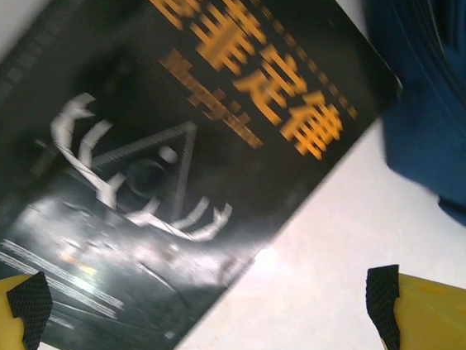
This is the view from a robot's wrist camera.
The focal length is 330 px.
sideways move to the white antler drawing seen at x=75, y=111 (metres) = 0.05 to the left
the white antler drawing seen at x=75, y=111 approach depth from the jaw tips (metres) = 0.06
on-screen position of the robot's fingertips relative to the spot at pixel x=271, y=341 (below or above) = above
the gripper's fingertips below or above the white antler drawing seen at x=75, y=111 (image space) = below
